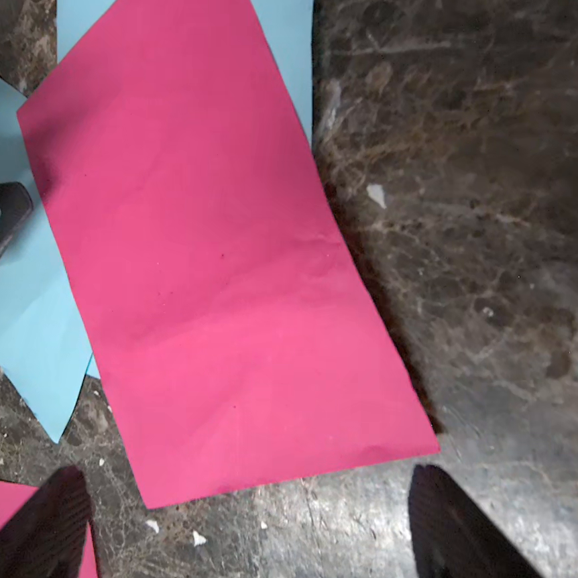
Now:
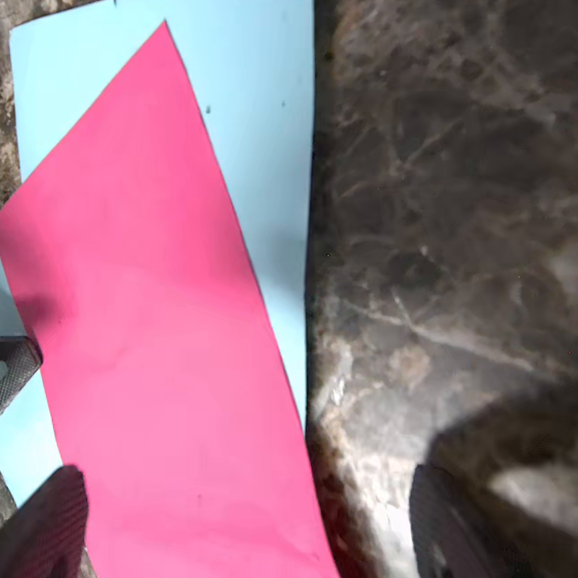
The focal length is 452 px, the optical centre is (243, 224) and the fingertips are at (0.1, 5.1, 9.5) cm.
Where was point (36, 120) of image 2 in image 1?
[79, 5]
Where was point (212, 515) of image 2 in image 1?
[233, 262]
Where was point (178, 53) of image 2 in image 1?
out of view
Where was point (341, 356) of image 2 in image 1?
[333, 91]
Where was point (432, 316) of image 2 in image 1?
[391, 38]
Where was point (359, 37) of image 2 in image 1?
out of view
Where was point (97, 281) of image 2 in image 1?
[132, 118]
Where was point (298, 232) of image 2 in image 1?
[304, 14]
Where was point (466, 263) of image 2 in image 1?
out of view
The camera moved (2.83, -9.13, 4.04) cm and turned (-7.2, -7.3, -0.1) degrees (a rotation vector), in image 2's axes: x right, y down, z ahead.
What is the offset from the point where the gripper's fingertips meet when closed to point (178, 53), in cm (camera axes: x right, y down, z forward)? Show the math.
Same point in image 1: out of view, so can't triangulate
Depth: about 12.4 cm
Right of the camera: about -1.8 cm
Down from the camera: about -4.4 cm
From the fingertips = (right, down, depth) - fingertips = (-1.8, -4.4, 12.4) - (0.1, 5.1, 9.5) = (-1.9, -9.5, 2.9) cm
Is that point where the fingertips would close? no
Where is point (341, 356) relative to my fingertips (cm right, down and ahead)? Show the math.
Same point in image 1: (333, 91)
Lens distortion: small
With the camera's turn undone = (333, 91) rotated by (7.2, 7.3, 0.1) degrees = (401, 21)
Parallax in y = 21 - 356 = -335 px
Pixels from centre = 21 - 224 = -203 px
Depth = (focal length * move down - pixels from centre * move ahead) / parallax = (452 * (-9.13) - (-203) * 4.04) / (-335) = (-4126.76 - (-820.12)) / (-335) = -3306.64 / (-335) = 9.9 cm
Right of the camera: about 2.1 cm
Down from the camera: about 2.7 cm
From the fingertips = (right, down, depth) - fingertips = (2.1, 2.7, 9.9) - (0.1, 5.1, 9.5) = (2.0, -2.4, 0.4) cm
Is that point where the fingertips would close? no
